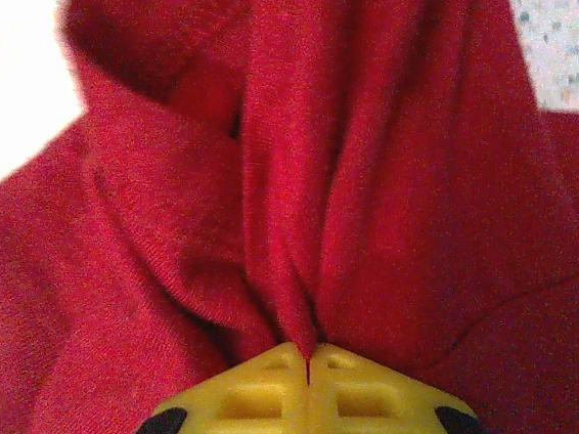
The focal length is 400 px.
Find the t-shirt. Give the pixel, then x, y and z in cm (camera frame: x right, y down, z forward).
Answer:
(384, 191), at (2.3, -0.6, 9.7)

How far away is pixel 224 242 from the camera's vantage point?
0.099 meters

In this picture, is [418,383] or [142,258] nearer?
[418,383]

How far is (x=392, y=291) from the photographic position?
95mm

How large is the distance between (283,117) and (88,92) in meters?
0.049

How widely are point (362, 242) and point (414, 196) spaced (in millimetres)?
18

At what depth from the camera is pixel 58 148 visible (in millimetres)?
113

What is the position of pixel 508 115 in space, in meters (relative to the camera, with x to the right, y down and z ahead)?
(0.060, -0.028, 0.106)

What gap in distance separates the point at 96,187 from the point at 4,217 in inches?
1.01

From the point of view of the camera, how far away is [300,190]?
0.302ft

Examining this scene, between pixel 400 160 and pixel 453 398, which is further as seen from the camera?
pixel 400 160

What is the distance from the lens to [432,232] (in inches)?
3.88

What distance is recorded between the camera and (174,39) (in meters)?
0.117

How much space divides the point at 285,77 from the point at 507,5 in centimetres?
7.1

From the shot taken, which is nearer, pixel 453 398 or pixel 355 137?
pixel 453 398

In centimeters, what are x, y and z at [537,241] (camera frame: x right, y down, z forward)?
(6.4, 0.6, 10.1)

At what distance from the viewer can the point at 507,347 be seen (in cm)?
9.8

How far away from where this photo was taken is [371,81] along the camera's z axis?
0.321 feet
